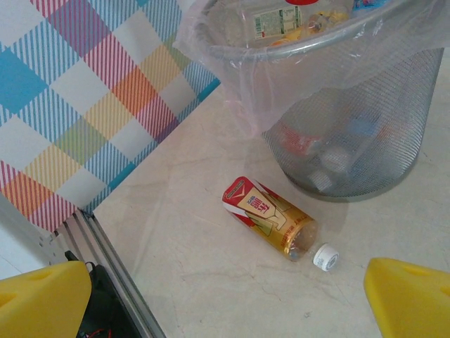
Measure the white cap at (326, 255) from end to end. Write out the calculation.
Real size ≈ 2.8 cm
Edge pixels: (319, 267), (332, 248)
Apparent size = √((332 − 319)² + (267 − 248)²) = 23 px
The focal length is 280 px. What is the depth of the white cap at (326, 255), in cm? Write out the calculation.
Depth = focal length × real size / apparent size = 280 × 2.8 / 23 = 34.1 cm
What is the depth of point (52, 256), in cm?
35.1
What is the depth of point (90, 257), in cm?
57.6
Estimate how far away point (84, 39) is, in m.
0.568
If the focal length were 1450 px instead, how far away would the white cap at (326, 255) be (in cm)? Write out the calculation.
Depth = focal length × real size / apparent size = 1450 × 2.8 / 23 = 176.5 cm
